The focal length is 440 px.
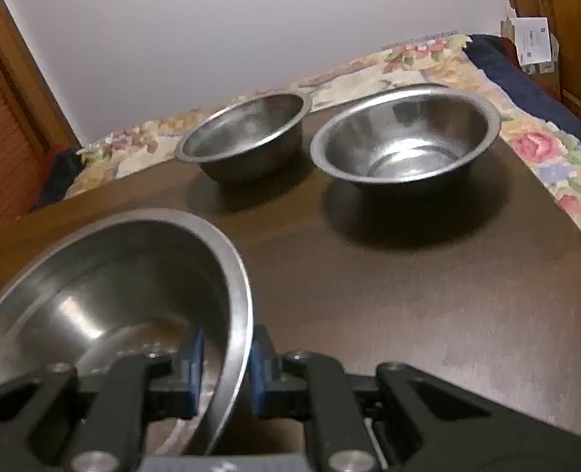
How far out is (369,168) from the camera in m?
0.327

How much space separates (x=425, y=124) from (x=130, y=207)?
0.293 meters

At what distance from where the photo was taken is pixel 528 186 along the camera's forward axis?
0.844ft

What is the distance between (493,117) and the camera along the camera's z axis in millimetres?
263

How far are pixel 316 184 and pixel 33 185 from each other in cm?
129.9

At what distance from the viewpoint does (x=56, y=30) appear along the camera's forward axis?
1.947 m

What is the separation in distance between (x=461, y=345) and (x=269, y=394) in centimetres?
12.7

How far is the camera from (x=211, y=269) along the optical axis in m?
0.171

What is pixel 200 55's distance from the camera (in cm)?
207.1

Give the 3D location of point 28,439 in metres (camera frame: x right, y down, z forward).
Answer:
(-0.041, 0.034, 0.056)

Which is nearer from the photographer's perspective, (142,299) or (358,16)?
(142,299)

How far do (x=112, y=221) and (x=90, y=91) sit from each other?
7.769ft

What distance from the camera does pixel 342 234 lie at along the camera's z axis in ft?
0.927

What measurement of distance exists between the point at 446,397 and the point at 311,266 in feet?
0.613

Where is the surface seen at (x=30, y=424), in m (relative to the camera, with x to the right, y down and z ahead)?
(-0.043, 0.033, 0.060)

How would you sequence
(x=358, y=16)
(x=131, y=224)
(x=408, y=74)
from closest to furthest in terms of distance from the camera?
(x=131, y=224) < (x=408, y=74) < (x=358, y=16)

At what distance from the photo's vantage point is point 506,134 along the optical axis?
2.662 feet

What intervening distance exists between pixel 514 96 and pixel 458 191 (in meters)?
0.841

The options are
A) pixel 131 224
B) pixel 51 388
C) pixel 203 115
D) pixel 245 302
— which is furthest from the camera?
pixel 203 115

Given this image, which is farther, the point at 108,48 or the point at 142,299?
the point at 108,48

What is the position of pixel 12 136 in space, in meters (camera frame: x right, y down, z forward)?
(-0.912, -0.335, 1.218)

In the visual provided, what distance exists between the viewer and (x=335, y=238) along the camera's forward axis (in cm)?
28.2

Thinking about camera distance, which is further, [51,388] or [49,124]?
[49,124]
